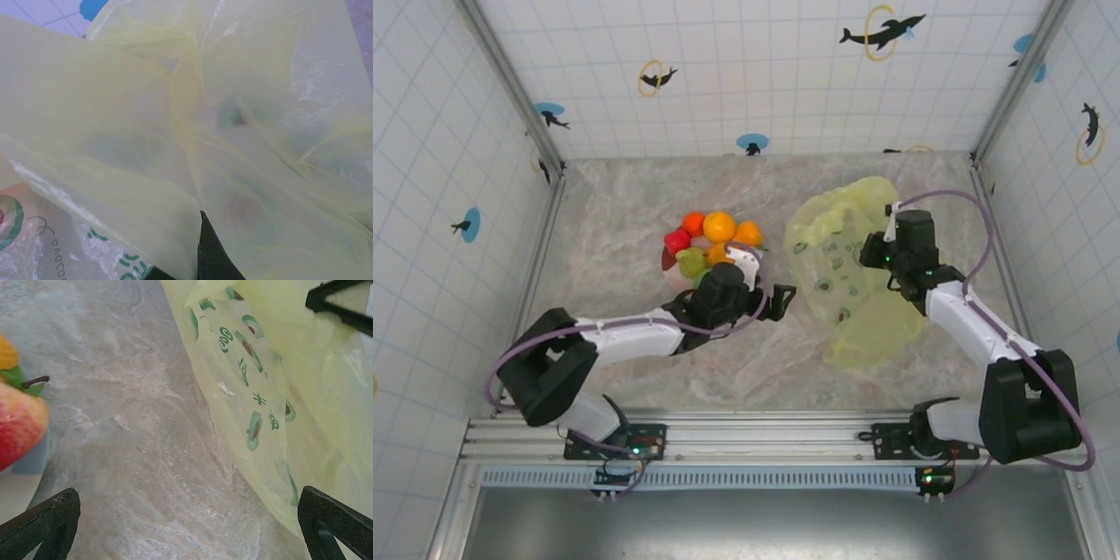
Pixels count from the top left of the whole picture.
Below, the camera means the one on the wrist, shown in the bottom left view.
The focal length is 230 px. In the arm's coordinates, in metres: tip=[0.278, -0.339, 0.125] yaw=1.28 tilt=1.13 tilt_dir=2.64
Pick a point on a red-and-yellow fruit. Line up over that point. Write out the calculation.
Red-and-yellow fruit: pixel (17, 426)
Spot straight below the gripper: (128, 536)
Gap right in the picture: about -0.091 m
Gap up in the picture: about 0.054 m
Picture right, in the arm's axes = (cos(yaw), sin(yaw)) = (cos(1.28), sin(1.28)) = (0.287, 0.958)
Picture up, in the arm's axes = (-sin(yaw), cos(yaw)) = (-0.958, 0.287)
Move = gap right * picture right + gap up * picture up = -0.091 * (0.287, 0.958) + 0.054 * (-0.958, 0.287) = (-0.078, -0.072) m
Target = tip + move = (0.278, -0.339) + (-0.078, -0.072) = (0.200, -0.411) m
Distance to move = sqrt((-0.078)^2 + (-0.072)^2) = 0.106 m
Lined up to begin with (within 0.02 m)? 0.106 >= 0.02, so no
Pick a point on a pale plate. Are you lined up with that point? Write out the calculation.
Pale plate: pixel (20, 484)
Spot straight below the gripper: (128, 536)
Gap right in the picture: about -0.086 m
Gap up in the picture: about 0.030 m
Picture right, in the arm's axes = (cos(yaw), sin(yaw)) = (cos(1.28), sin(1.28)) = (0.287, 0.958)
Picture up, in the arm's axes = (-sin(yaw), cos(yaw)) = (-0.958, 0.287)
Move = gap right * picture right + gap up * picture up = -0.086 * (0.287, 0.958) + 0.030 * (-0.958, 0.287) = (-0.053, -0.074) m
Target = tip + move = (0.278, -0.339) + (-0.053, -0.074) = (0.225, -0.413) m
Distance to move = sqrt((-0.053)^2 + (-0.074)^2) = 0.091 m
Lined up (within 0.02 m)? 0.091 >= 0.02, so no
